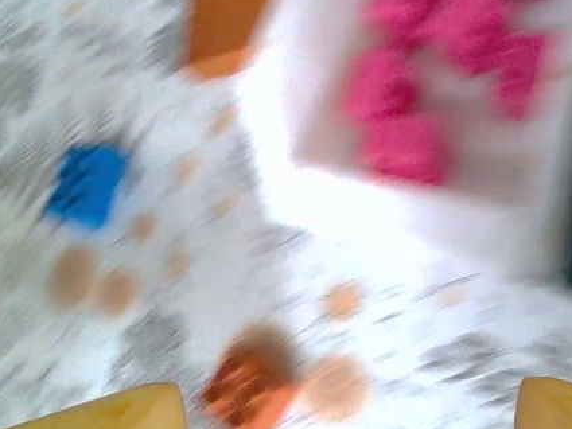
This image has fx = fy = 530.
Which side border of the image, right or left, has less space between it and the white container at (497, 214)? Right.
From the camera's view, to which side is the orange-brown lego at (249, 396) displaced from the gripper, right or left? Left.
